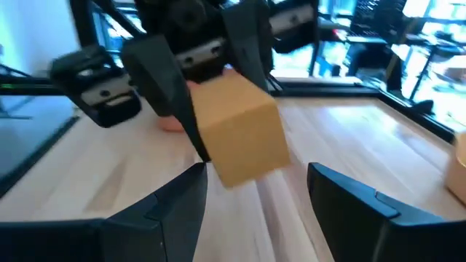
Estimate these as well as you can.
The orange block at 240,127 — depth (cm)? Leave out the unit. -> 8.4
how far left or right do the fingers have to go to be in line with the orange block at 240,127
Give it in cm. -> 0.9 to the left
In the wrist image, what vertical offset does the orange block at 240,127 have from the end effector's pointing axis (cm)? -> 2.8 up
